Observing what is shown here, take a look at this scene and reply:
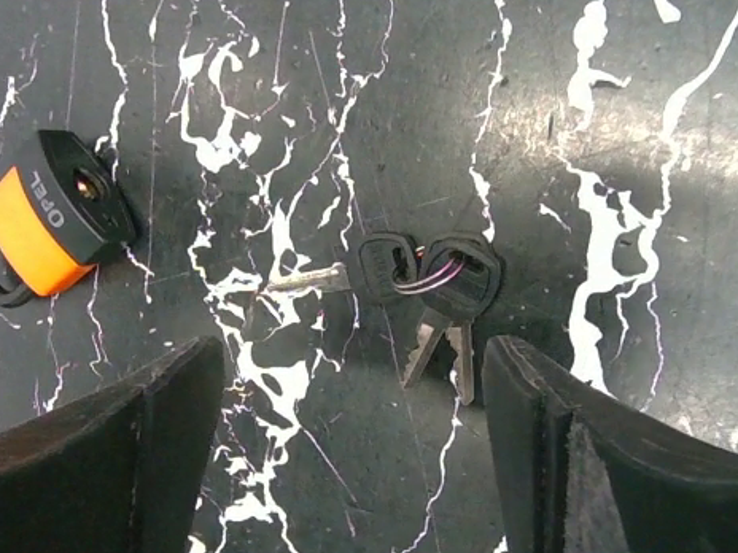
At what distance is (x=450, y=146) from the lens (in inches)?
7.38

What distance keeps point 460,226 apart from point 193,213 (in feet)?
0.31

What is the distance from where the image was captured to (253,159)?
0.684ft

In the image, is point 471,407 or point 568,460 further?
point 471,407

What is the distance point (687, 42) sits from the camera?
0.536ft

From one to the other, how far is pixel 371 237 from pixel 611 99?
0.260 feet

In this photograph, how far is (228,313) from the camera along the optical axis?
220 millimetres

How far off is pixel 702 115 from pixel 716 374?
0.235ft

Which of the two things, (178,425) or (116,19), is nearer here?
(178,425)

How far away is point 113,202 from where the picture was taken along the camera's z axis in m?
0.22

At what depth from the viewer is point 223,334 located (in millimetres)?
222

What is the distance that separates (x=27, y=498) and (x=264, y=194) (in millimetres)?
153

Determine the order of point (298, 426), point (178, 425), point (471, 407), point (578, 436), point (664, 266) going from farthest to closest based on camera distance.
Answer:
point (298, 426)
point (471, 407)
point (664, 266)
point (178, 425)
point (578, 436)

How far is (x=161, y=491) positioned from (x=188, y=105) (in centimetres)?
14.7

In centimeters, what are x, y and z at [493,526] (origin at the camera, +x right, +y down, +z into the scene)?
(4.0, 8.1, 19.9)

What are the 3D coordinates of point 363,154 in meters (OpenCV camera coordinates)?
(-0.002, -0.038, 0.196)

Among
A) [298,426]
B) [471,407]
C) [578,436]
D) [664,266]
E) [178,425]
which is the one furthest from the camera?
[298,426]

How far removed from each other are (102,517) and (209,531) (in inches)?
6.62

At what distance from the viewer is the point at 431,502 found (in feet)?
0.67

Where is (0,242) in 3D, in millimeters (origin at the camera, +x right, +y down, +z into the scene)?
(-129, -12, 222)

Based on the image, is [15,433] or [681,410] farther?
[681,410]

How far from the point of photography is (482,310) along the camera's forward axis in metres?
0.18

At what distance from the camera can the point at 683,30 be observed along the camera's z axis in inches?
6.44
